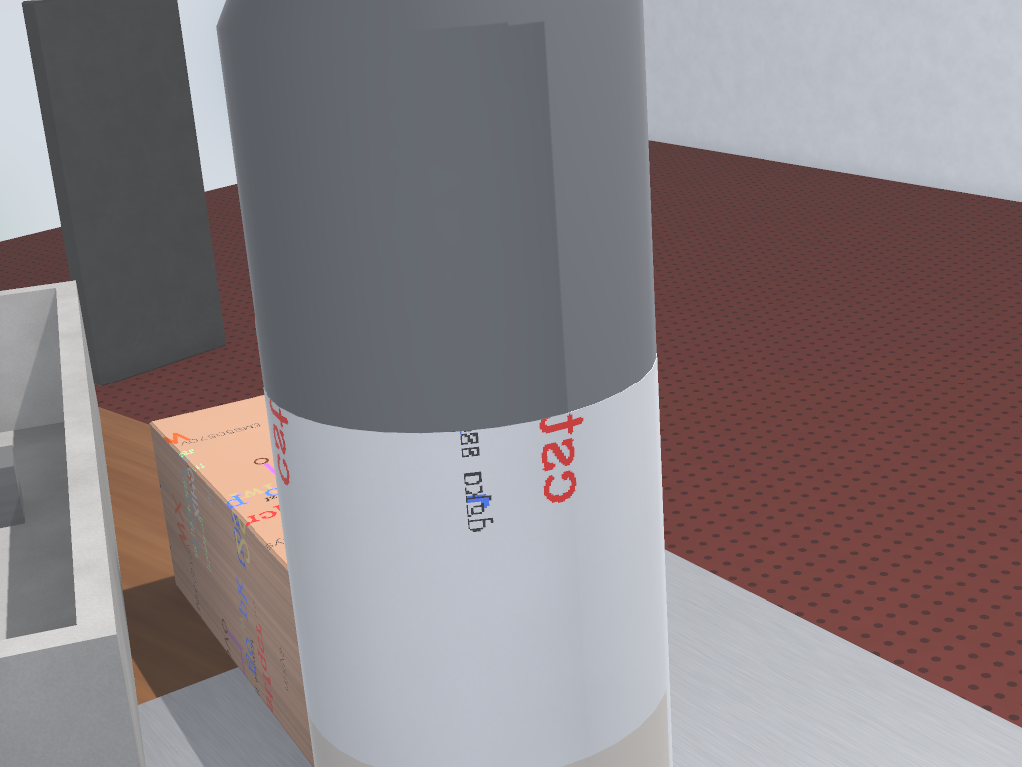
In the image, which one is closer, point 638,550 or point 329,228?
point 329,228

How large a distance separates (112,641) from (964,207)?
168.87 inches

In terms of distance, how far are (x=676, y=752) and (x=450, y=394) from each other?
0.206 metres

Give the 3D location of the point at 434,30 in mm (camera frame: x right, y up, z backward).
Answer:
(-14, 63, -260)

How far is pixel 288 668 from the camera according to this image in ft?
1.475

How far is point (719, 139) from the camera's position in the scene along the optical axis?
5431 mm

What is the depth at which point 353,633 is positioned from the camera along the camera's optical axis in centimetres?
30.9

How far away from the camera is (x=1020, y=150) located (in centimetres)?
433.9

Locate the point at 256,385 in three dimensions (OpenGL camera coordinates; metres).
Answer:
(-0.572, -0.006, -3.263)

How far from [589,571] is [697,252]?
3844 millimetres

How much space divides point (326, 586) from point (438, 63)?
0.116 metres

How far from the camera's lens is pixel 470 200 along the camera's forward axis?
270 mm

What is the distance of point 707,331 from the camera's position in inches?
134.23

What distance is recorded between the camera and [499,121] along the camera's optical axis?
267 mm

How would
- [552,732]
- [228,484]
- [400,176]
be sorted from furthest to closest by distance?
[228,484] → [552,732] → [400,176]

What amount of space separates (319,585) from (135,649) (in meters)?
0.247

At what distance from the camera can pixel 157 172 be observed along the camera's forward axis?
3336mm

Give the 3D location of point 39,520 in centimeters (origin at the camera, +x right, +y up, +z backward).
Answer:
(-20.8, -6.0, -63.9)

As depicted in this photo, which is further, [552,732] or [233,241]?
[233,241]

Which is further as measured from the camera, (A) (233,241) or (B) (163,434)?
(A) (233,241)

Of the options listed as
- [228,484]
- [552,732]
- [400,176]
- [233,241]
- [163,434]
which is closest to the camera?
[400,176]

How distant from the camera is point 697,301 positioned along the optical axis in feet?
11.955
